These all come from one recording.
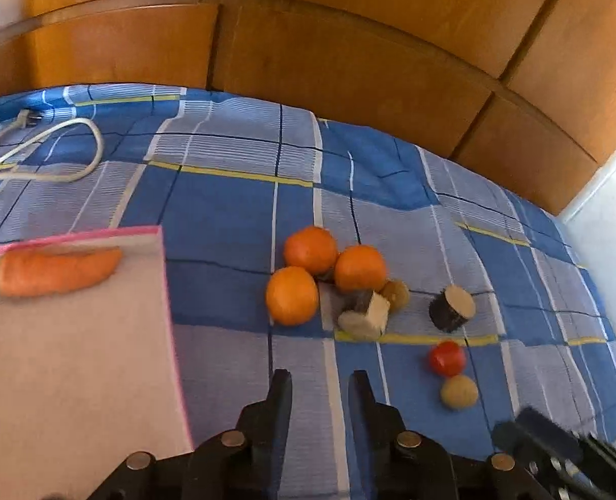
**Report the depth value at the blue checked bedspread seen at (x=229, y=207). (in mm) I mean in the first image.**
265 mm

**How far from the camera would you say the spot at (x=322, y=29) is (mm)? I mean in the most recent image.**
317 mm

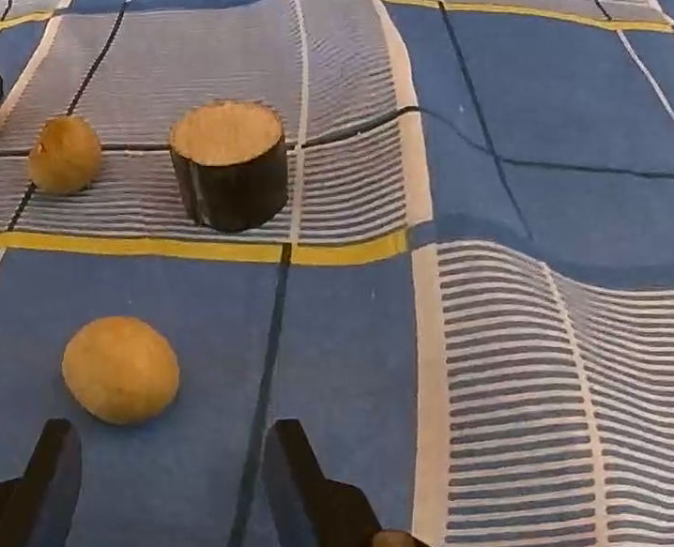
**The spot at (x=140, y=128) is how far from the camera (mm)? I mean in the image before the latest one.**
300 mm

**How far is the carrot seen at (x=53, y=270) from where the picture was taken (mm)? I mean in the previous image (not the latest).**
156 mm

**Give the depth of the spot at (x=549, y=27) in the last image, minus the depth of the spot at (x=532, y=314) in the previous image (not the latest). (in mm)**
-48 mm

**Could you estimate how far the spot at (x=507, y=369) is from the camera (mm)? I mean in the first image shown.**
228 mm

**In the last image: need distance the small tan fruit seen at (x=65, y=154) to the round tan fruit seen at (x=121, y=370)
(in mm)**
89 mm

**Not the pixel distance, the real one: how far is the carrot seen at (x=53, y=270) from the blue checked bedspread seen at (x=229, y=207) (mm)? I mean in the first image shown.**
154 mm

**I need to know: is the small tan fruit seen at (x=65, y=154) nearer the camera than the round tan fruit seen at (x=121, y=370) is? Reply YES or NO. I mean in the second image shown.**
NO

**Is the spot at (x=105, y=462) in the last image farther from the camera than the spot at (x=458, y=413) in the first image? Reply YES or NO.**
NO

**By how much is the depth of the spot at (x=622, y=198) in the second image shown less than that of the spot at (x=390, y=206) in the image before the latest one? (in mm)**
144 mm

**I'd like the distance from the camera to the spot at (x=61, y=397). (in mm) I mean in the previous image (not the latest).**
126 mm

